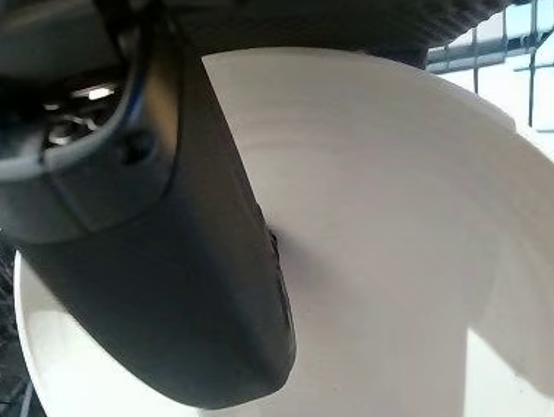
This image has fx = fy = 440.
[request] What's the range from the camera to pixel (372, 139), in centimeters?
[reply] Close to 11.3 cm.
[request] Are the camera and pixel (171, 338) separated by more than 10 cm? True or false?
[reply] false
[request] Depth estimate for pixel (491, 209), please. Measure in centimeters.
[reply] That's 11.3 cm.
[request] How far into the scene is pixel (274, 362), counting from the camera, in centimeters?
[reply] It's about 8.9 cm away.
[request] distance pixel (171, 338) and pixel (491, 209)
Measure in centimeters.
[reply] The distance is about 8.4 cm.
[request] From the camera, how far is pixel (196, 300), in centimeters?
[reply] Close to 7.2 cm.
